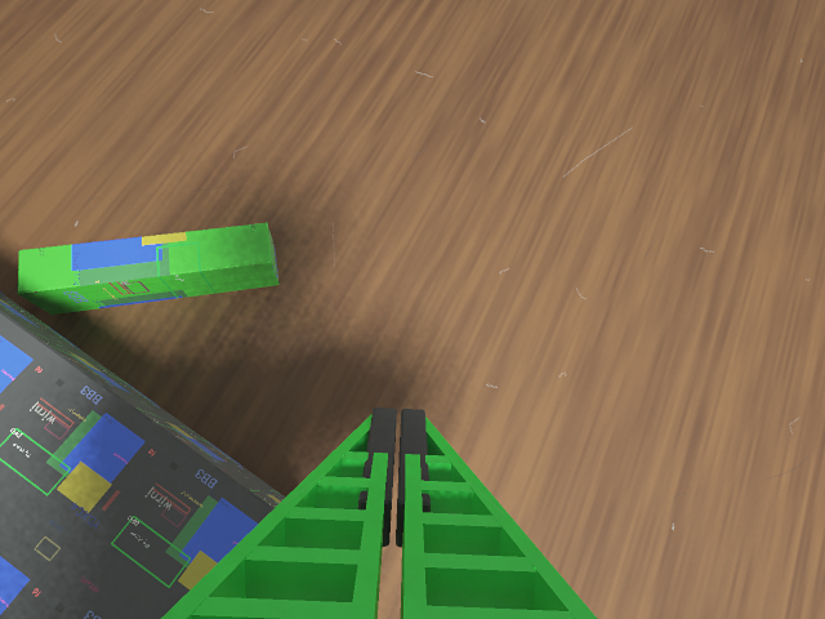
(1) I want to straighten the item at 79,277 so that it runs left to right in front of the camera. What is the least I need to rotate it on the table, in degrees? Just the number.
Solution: 11
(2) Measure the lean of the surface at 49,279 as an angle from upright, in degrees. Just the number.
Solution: 90
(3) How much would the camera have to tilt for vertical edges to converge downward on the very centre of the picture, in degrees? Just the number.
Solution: 20
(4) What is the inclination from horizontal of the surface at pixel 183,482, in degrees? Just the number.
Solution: 0
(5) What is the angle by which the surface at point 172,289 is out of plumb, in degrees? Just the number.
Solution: 0
